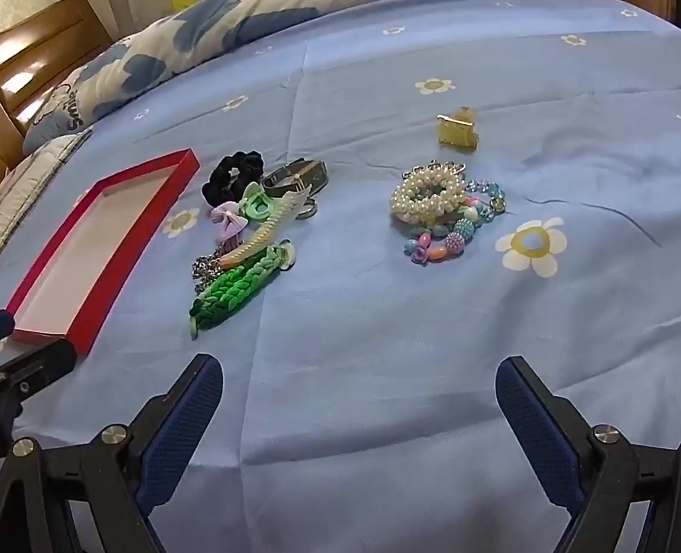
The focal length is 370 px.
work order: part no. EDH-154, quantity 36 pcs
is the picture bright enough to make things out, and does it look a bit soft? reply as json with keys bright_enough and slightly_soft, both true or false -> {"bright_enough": true, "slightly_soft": true}
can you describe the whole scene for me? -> a robot gripper is reaching over a bed with a blue flowered sheet. hair accessories and beaded jewelry sit in two little piles, with a yellowish clip off on its own. an empty red-edged box lies to the left, and a patterned pillow is at the back.
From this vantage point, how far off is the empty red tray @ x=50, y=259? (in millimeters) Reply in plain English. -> About 392 millimetres.
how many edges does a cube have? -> twelve edges
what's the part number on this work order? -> the part number is EDH-154.
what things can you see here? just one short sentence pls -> there's a shallow box, some hair accessories, beaded jewelry, a yellowish clip, a pillow and gripper jaws on a bed.
